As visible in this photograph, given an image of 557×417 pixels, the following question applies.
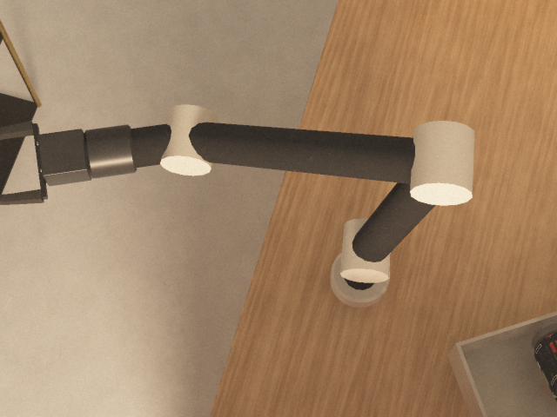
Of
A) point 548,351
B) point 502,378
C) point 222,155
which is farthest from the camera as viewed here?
point 502,378

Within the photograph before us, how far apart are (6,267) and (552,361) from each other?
1282 mm

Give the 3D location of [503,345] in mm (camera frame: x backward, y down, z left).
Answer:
(-1517, 195, -320)

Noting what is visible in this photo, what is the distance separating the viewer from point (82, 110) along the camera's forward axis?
2.391 m

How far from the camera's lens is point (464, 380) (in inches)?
57.46

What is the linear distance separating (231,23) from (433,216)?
104.0cm

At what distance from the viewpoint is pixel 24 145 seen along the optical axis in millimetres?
2363

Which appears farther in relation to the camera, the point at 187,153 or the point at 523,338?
the point at 523,338

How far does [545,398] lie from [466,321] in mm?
152

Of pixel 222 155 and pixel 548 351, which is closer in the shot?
pixel 222 155

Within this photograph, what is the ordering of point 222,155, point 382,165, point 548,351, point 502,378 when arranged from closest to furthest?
1. point 382,165
2. point 222,155
3. point 548,351
4. point 502,378

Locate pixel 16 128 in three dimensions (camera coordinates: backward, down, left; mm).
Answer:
(-1316, -99, 322)

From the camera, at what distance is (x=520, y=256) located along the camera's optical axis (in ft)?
5.135

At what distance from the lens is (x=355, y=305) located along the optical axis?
152.5cm

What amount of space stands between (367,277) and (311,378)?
188 mm

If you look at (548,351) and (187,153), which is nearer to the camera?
(187,153)

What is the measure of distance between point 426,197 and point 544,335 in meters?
0.412

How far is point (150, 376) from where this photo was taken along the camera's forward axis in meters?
2.188

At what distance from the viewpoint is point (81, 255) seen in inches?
89.61

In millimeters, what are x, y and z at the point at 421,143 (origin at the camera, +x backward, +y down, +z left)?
(-1102, -67, -148)

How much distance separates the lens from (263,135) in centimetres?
124.0

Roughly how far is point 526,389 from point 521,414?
1.44 inches

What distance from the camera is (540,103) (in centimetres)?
164.9
